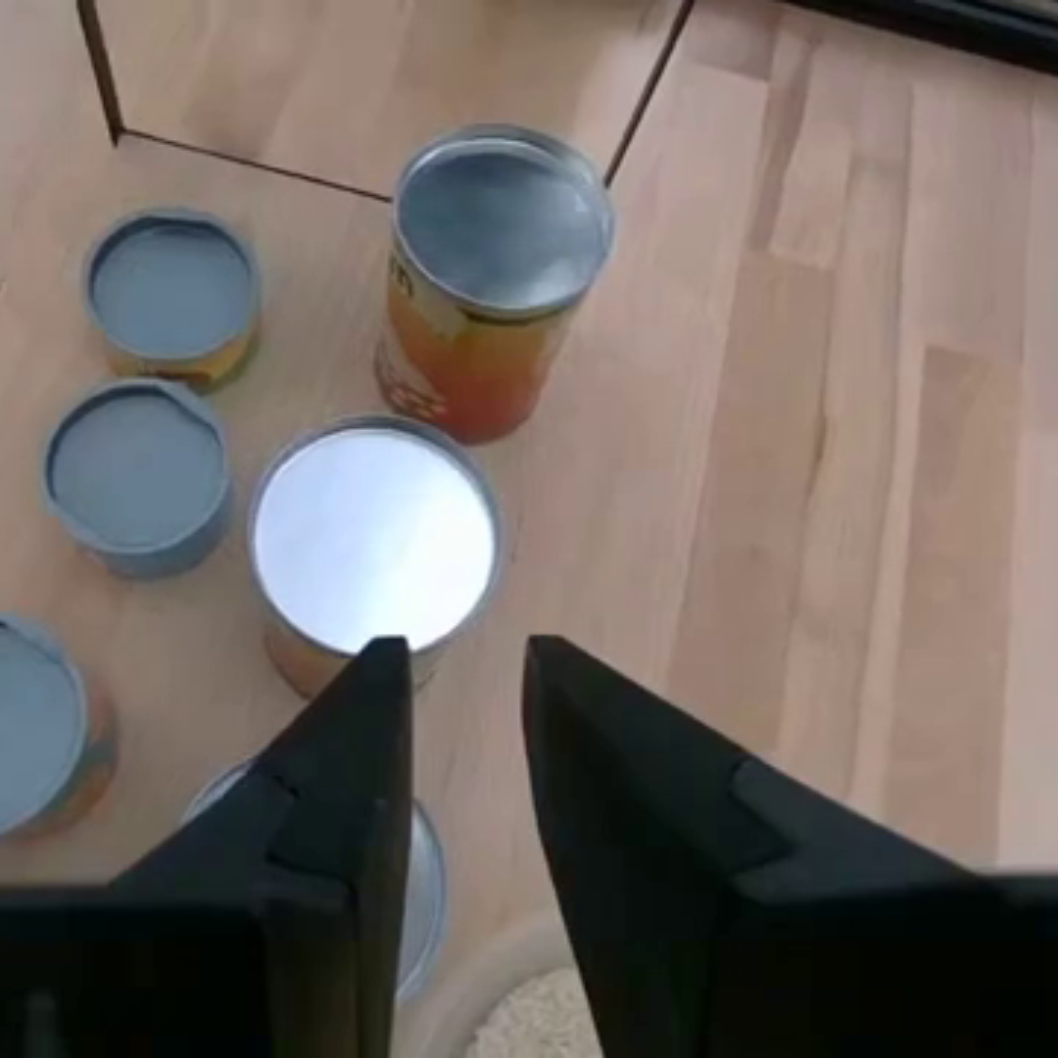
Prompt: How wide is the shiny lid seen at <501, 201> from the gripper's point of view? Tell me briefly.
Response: Side to side, the width of the shiny lid seen at <501, 201> is about 6.6 cm.

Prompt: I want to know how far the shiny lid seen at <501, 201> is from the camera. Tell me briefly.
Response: In camera coordinates, the shiny lid seen at <501, 201> has a depth of 29.0 cm.

